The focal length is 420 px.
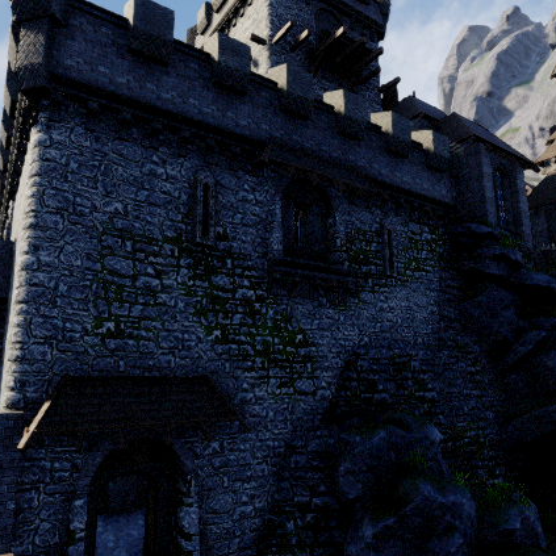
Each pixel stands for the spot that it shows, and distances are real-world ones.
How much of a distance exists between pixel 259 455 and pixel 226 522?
2.22m

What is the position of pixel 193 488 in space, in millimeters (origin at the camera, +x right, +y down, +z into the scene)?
(-2531, 6245, 12177)

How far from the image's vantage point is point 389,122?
20.0 m

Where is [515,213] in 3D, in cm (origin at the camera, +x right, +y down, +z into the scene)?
(1427, -388, 2730)

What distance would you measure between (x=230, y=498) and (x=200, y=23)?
3279 cm

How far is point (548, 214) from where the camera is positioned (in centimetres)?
3327

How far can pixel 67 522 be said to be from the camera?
10219 mm

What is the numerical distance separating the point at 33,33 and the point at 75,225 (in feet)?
18.3

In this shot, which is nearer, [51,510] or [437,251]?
[51,510]

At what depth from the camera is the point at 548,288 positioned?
75.9ft

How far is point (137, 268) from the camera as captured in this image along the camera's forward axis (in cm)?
1245

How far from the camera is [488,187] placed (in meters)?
25.4

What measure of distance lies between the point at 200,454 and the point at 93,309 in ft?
18.0

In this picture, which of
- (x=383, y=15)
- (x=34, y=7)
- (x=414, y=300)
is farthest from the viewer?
(x=383, y=15)

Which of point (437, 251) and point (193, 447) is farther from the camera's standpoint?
point (437, 251)

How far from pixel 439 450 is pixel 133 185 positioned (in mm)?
14878

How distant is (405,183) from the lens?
67.7 feet

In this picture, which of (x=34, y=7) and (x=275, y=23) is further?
(x=275, y=23)

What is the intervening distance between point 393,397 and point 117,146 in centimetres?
1397

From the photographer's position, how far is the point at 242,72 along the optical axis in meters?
15.1

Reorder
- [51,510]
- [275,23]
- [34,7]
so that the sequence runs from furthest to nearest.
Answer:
[275,23] → [34,7] → [51,510]

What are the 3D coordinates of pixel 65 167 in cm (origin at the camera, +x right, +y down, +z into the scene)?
(-619, -319, 1164)

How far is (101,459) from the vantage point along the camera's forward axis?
10850 mm
